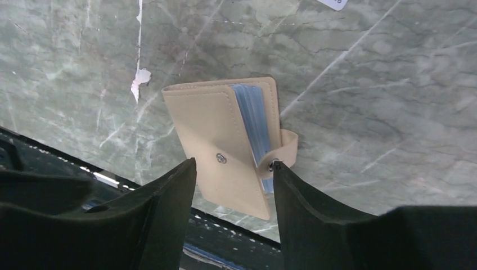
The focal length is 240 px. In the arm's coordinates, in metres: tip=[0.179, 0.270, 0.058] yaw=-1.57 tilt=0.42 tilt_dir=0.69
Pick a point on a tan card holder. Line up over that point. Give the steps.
Tan card holder: at (201, 102)
Spot straight below the gripper: (239, 153)
Offset right in the image ~ -0.027 m
Offset up in the image ~ 0.030 m
Image right, in the arm's axes = (cos(yaw), sin(yaw)) = (cos(-1.57), sin(-1.57)) = (0.001, -1.000)
Image up, in the arm's axes = (-sin(yaw), cos(yaw)) = (1.000, 0.001)
Move = offset right * image right + offset up * image up = -0.027 * (0.001, -1.000) + 0.030 * (1.000, 0.001) = (0.030, 0.027) m
New position = tip + move = (0.179, 0.270) + (0.030, 0.027) = (0.209, 0.297) m
Length of the move = sqrt(0.030**2 + 0.027**2) = 0.040 m
Lined up before moving (within 0.02 m)? 0.040 >= 0.02, so no
